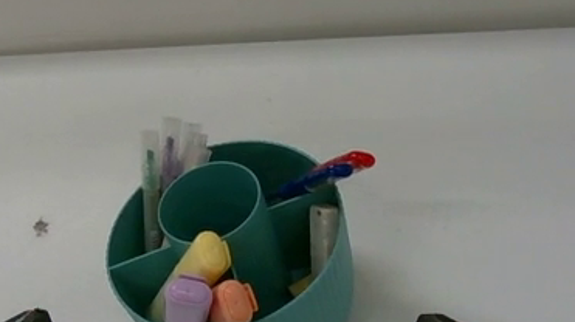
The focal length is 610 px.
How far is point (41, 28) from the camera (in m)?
0.721
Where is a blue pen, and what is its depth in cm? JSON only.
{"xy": [324, 174], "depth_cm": 34.2}
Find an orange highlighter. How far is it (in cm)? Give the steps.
Position in the image: (236, 305)
Edges: (211, 304), (258, 304)
Size in the image = 258 - 211 = 47 px
Physical size ≈ 2.3 cm
Depth = focal length · physical size / size in the image = 610 · 2.3 / 47 = 29.9 cm
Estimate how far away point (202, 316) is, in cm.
30.7
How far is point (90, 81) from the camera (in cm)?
68.0
